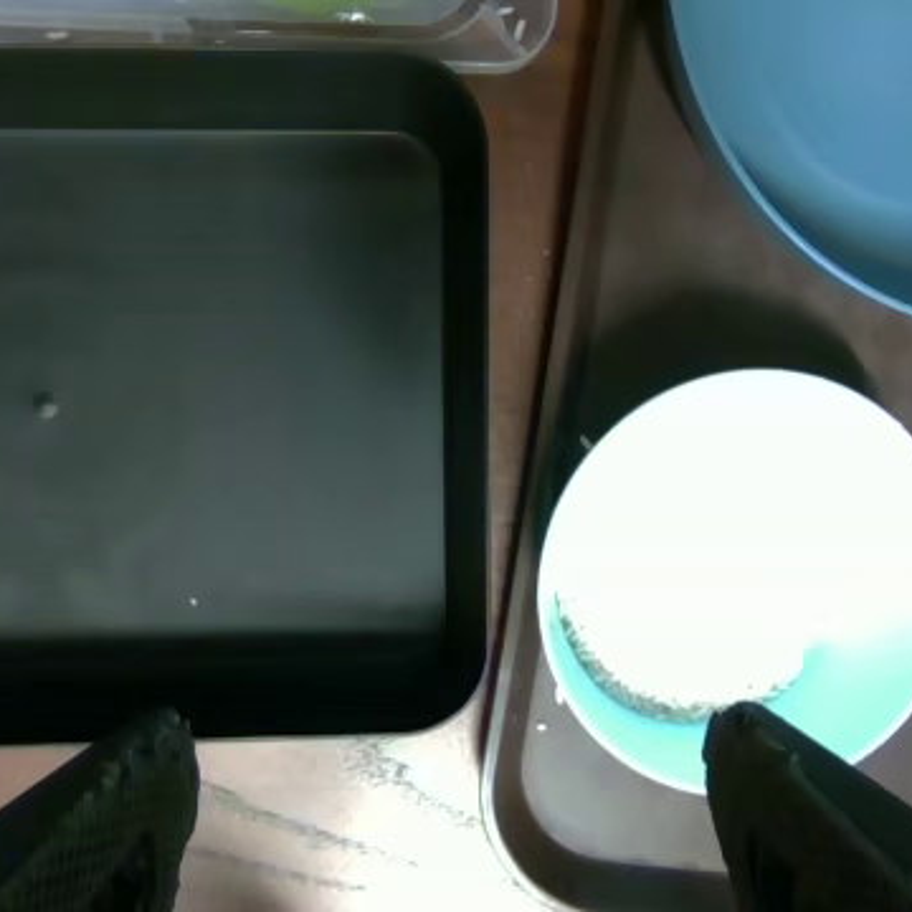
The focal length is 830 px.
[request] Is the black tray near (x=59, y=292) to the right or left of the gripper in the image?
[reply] Left.
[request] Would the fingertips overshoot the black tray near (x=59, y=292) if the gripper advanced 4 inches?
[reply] Nope.
